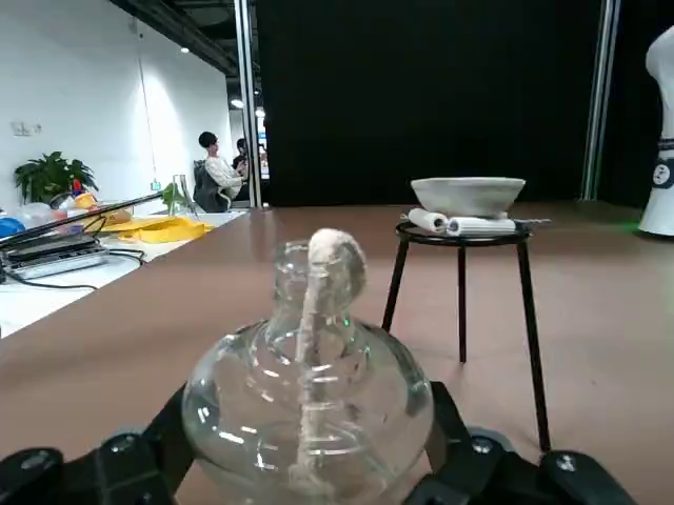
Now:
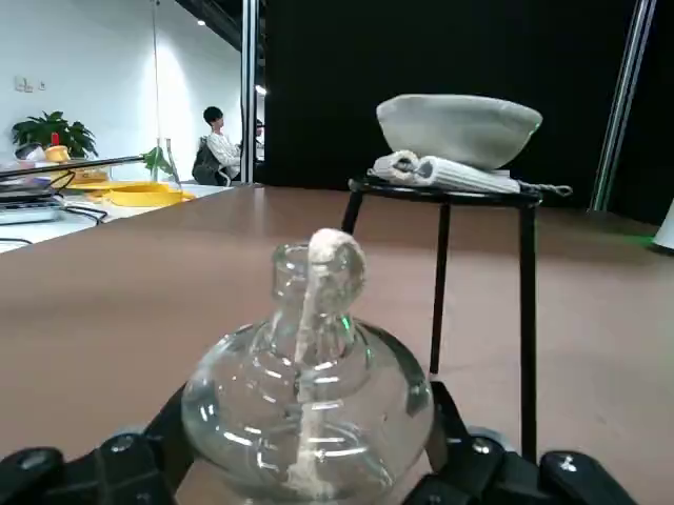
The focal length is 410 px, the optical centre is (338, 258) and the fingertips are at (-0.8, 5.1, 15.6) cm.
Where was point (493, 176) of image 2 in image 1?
[496, 220]
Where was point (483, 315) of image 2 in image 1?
[495, 312]
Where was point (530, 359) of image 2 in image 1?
[535, 357]
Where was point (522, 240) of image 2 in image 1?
[522, 265]
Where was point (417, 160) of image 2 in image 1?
[447, 220]
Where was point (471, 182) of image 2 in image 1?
[483, 229]
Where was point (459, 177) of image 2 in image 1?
[475, 227]
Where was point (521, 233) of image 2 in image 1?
[520, 261]
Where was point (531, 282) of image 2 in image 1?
[530, 302]
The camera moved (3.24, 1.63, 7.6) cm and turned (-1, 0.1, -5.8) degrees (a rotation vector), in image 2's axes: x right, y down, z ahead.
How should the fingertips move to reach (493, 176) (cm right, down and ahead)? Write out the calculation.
Same point in image 1: (496, 220)
Lens distortion: small
Corrected for the turn = (496, 220) rotated by (1, -0.1, 5.8) degrees = (499, 229)
Disparity in y = 229 - 176 = 53 px
Pixels from centre = 229 - 258 = -29 px
Depth = (focal length * move down - pixels from centre * move ahead) / disparity = (410 * 1.63 - (-29) * 7.6) / 53 = (668.3 - (-220.4)) / 53 = 888.7 / 53 = 16.8 cm
Right of the camera = (x - centre x) * depth / focal length = (493 - 338) * 16.8 / 410 = 6.4 cm
Down from the camera = (y - centre y) * depth / focal length = (176 - 258) * 16.8 / 410 = -3.4 cm
From the fingertips = (right, down, depth) - fingertips = (6.4, -3.4, 16.8) - (-0.8, 5.1, 15.6) = (7.2, -8.5, 1.2) cm
If I closed now, would that point be between the fingertips? no
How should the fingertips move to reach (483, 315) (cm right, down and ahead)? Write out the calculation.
Same point in image 1: (495, 312)
Lens distortion: small
Corrected for the turn = (495, 312) rotated by (1, -0.1, 5.8) degrees = (488, 320)
Disparity in x = 488 - 483 = 5 px, too small to triangulate
Depth by eye: about 37.5 cm
Right of the camera = (x - centre x) * depth / focal length = (483 - 338) * 37.5 / 410 = 13.3 cm
Down from the camera = (y - centre y) * depth / focal length = (315 - 258) * 37.5 / 410 = 5.2 cm
From the fingertips = (right, down, depth) - fingertips = (13.3, 5.2, 37.5) - (-0.8, 5.1, 15.6) = (14.1, 0.1, 21.9) cm
If I closed now, would that point be between the fingertips? no
